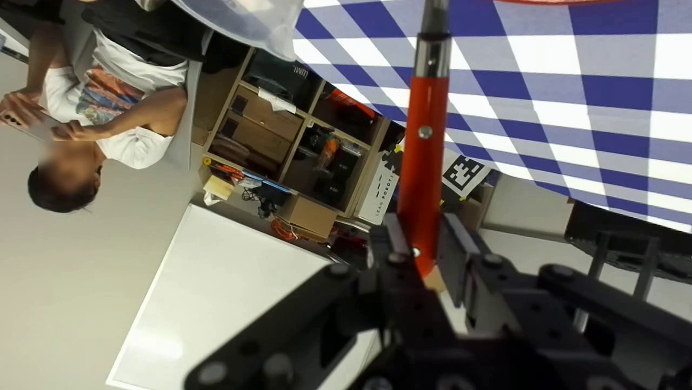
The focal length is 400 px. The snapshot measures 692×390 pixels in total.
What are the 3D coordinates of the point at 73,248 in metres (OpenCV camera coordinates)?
(-1.462, 0.289, 2.137)

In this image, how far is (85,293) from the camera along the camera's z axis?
215.4 cm

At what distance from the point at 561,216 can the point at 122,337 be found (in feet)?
8.089

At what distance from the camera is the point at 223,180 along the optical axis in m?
2.013

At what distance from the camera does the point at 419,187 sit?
15.4 cm

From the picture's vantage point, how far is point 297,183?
80.33 inches

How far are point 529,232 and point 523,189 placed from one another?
0.266 meters

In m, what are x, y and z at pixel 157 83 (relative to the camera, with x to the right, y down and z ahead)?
(-0.724, -0.430, 1.534)

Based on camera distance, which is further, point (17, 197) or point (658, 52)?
point (17, 197)

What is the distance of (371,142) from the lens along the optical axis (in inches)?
76.83

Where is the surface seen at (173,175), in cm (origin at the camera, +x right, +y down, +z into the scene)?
(-96.1, -10.5, 222.1)

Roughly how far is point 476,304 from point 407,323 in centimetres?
4.1

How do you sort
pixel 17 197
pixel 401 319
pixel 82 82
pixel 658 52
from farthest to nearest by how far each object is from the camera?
1. pixel 17 197
2. pixel 82 82
3. pixel 658 52
4. pixel 401 319

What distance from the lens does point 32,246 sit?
2.094 meters

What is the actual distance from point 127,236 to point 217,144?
0.774m

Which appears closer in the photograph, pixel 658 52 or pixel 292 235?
pixel 658 52

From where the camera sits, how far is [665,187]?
38.8 centimetres

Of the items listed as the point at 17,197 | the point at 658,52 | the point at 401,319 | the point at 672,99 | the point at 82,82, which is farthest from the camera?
the point at 17,197

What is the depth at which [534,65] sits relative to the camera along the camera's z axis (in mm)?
293

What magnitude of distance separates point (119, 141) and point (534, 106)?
5.523 feet

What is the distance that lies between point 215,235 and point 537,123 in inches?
82.60

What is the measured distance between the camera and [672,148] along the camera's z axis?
0.320 meters

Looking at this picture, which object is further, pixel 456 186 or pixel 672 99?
pixel 456 186
